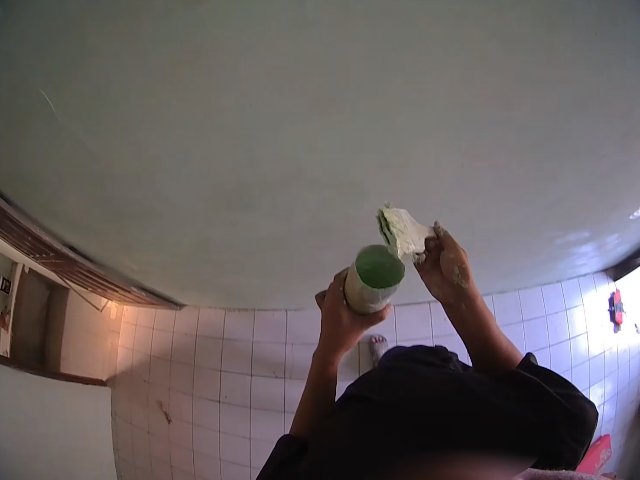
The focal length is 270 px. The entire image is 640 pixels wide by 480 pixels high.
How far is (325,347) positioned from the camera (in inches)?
16.66

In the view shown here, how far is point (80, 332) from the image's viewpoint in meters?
1.700

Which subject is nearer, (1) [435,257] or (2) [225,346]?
(1) [435,257]

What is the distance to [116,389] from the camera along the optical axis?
1.438 m

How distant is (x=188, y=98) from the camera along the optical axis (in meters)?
0.452

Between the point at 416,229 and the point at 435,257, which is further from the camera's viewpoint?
the point at 435,257

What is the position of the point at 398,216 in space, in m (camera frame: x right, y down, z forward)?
(0.104, -0.031, 0.347)

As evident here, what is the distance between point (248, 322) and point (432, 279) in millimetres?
1437

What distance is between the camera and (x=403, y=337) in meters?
1.424

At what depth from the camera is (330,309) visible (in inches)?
17.57

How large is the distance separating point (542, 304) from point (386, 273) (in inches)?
61.80

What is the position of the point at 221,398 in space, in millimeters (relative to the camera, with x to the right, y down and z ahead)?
(-622, 1007, 1388)

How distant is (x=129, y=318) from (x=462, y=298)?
7.720 feet

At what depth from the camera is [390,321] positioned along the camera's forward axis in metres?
1.431

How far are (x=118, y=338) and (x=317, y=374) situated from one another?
7.140 feet

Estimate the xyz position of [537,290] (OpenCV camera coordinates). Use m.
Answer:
(1.406, 0.339, 1.279)

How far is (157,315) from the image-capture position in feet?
5.721

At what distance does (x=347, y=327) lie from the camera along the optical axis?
0.425 meters

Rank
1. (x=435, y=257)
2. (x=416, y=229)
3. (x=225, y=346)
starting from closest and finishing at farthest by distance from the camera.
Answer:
1. (x=416, y=229)
2. (x=435, y=257)
3. (x=225, y=346)

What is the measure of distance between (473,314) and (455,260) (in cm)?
9.1

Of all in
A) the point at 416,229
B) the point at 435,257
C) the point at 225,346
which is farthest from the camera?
the point at 225,346

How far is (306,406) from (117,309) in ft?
7.522
